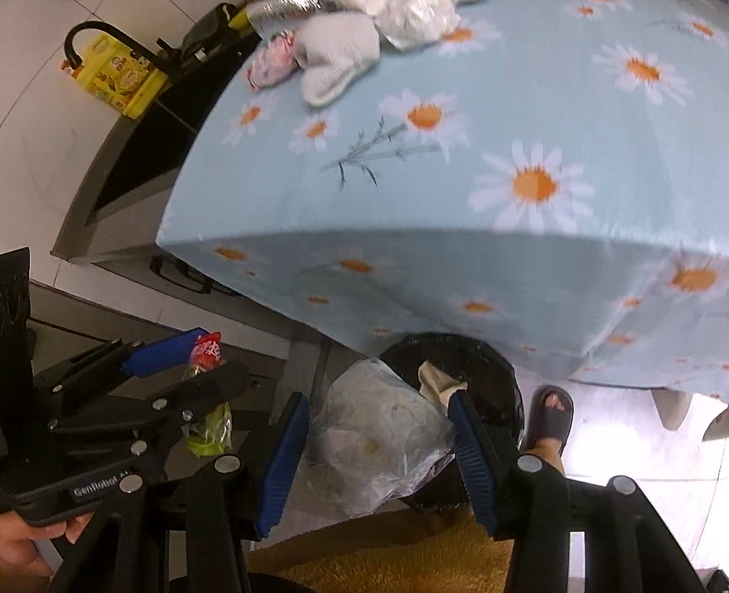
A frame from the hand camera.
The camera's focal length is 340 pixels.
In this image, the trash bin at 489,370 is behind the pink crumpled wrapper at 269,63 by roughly 22 centimetres.
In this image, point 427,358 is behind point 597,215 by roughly 40 centimetres.
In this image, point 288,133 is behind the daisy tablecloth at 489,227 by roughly 8 centimetres.
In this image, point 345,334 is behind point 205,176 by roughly 26 centimetres.
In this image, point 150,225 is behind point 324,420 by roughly 18 centimetres.
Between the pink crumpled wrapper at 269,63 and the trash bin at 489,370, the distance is 46 centimetres.
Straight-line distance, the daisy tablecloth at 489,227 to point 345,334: 40 centimetres.
